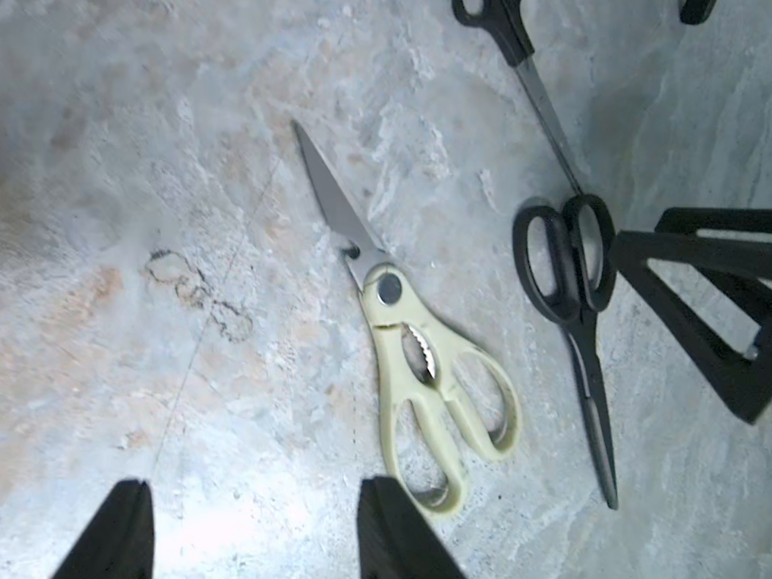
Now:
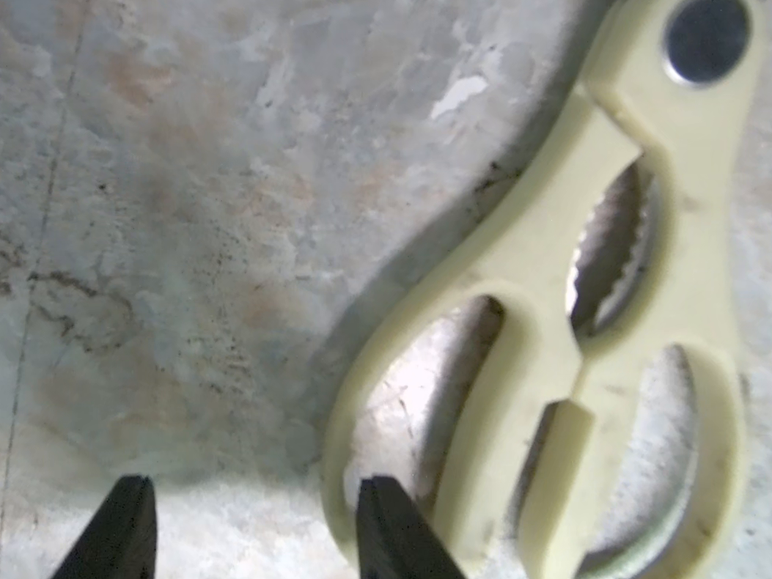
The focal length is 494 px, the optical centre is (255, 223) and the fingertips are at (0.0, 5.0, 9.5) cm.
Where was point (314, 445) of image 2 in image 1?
[317, 401]
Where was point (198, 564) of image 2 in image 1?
[256, 460]
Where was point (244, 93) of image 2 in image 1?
[311, 242]
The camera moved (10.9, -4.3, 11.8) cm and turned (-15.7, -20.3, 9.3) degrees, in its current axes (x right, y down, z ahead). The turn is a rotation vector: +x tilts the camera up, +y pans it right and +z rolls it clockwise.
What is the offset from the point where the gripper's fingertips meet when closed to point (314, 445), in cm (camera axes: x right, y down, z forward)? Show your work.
In image 1: (317, 401)
Lens distortion: small
Corrected for the turn = (317, 401) rotated by (15.7, 20.3, -9.3) degrees = (522, 242)
Parallax in x = 522 - 314 = 208 px
Pixels from centre = 522 - 255 = 267 px
Depth = (focal length × move right - pixels from centre × move ahead) / parallax = (494 × 10.9 - 267 × 11.8) / 208 = (5384.6 - 3150.6) / 208 = 2234 / 208 = 10.7 cm
Right of the camera ≈ 1.3 cm
Down from the camera ≈ 4.5 cm
Offset = (right, down, depth) - fingertips = (1.3, 4.5, 10.7) - (0.0, 5.0, 9.5) = (1.3, -0.5, 1.2) cm
Would closing now pinch that exact spot? maybe
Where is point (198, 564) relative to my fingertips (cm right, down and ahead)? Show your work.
In image 1: (256, 460)
Lens distortion: small
Corrected for the turn = (256, 460) rotated by (15.7, 20.3, -9.3) degrees = (459, 303)
Parallax in x = 459 - 198 = 261 px
Pixels from centre = 459 - 255 = 204 px
Depth = (focal length × move right - pixels from centre × move ahead) / parallax = (494 × 10.9 - 204 × 11.8) / 261 = (5384.6 - 2407.2) / 261 = 2977.4 / 261 = 11.4 cm
Right of the camera ≈ -1.3 cm
Down from the camera ≈ 7.4 cm
Offset = (right, down, depth) - fingertips = (-1.3, 7.4, 11.4) - (0.0, 5.0, 9.5) = (-1.3, 2.4, 1.9) cm
Would closing now pinch that exact spot? no
